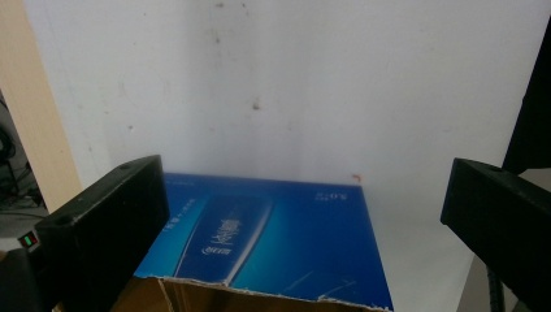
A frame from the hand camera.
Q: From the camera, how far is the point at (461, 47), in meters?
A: 0.251 meters
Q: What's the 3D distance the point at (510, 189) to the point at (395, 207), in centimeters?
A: 26.6 centimeters
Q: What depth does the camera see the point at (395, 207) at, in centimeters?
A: 31.8 centimeters
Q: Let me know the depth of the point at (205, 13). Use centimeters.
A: 27.1 centimeters
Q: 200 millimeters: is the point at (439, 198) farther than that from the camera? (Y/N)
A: Y
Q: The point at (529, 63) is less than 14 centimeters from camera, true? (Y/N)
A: N
